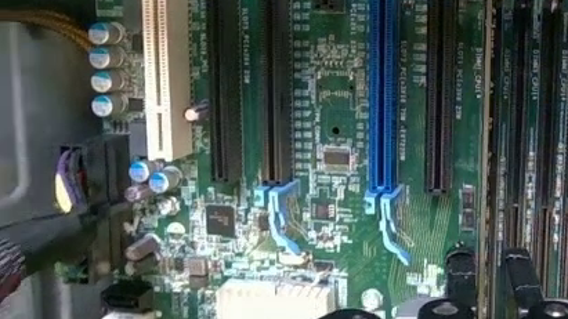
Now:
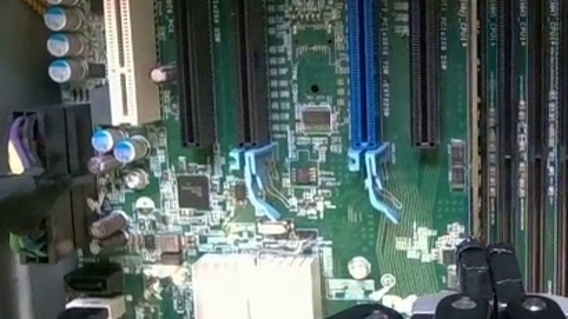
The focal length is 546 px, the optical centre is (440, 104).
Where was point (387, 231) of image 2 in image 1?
[399, 267]
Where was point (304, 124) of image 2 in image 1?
[325, 164]
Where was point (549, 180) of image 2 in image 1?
[554, 228]
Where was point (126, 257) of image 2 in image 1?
[157, 276]
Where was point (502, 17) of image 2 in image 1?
[515, 73]
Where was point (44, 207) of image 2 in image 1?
[87, 242]
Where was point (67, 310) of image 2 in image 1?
out of view
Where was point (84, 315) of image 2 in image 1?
out of view
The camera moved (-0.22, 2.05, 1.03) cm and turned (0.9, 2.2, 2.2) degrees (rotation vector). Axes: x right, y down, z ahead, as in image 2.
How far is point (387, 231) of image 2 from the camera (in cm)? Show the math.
Match in image 1: (399, 267)
Lens distortion: small
With the camera's turn undone = (399, 267) rotated by (-0.9, -2.2, -2.2) degrees = (384, 279)
Parallax in y = 279 - 231 = 48 px
Pixels from centre = 279 - 104 = 175 px
Depth = (focal length * move down - pixels from centre * move ahead) / parallax = (546 * 2.05 - 175 * 1.03) / 48 = (1119.3 - 180.25) / 48 = 939.05 / 48 = 19.6 cm
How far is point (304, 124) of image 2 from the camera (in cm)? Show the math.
Match in image 1: (325, 164)
Lens distortion: small
With the camera's turn undone = (325, 164) rotated by (-0.9, -2.2, -2.2) degrees = (305, 178)
Parallax in y = 178 - 124 = 54 px
Pixels from centre = 178 - 104 = 74 px
Depth = (focal length * move down - pixels from centre * move ahead) / parallax = (546 * 2.05 - 74 * 1.03) / 54 = (1119.3 - 76.22) / 54 = 1043.08 / 54 = 19.3 cm
